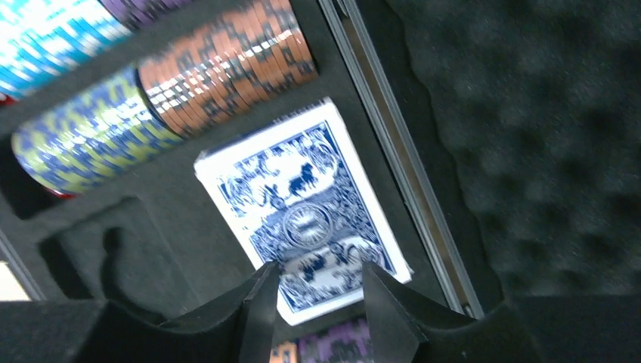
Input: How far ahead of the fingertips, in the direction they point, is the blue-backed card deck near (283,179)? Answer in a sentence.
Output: Measured along the approach axis, the fingertips are short of the blue-backed card deck near (283,179) by 2.4 cm.
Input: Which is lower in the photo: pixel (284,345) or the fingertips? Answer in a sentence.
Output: In the photo, pixel (284,345) appears lower than the fingertips.
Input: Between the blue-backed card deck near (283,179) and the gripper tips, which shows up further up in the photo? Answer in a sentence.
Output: The blue-backed card deck near (283,179) is further up in the photo.
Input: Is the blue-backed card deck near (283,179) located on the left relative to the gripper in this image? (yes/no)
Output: Yes.
